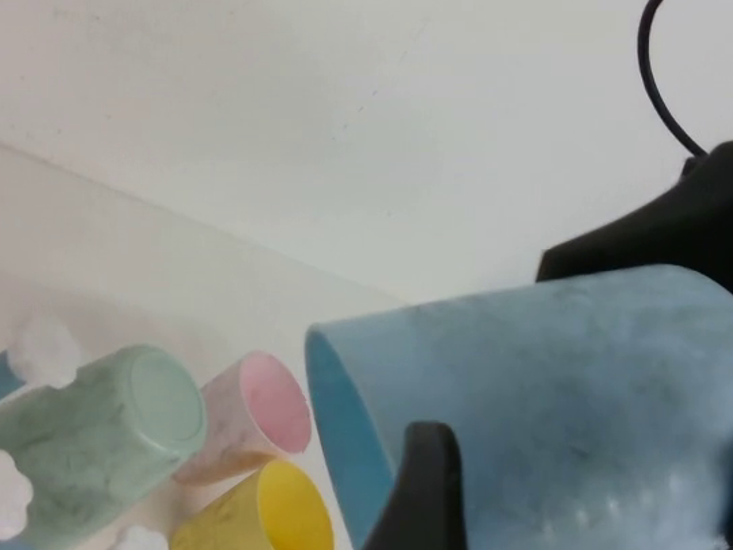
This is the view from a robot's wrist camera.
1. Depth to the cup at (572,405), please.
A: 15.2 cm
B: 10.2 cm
A
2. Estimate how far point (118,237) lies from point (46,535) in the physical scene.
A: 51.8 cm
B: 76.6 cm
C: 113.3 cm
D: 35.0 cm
D
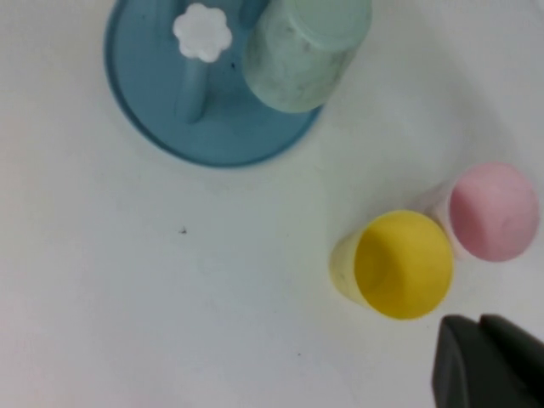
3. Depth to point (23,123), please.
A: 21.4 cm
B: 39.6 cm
B
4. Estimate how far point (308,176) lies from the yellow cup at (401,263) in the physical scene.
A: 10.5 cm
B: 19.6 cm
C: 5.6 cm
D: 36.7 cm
A
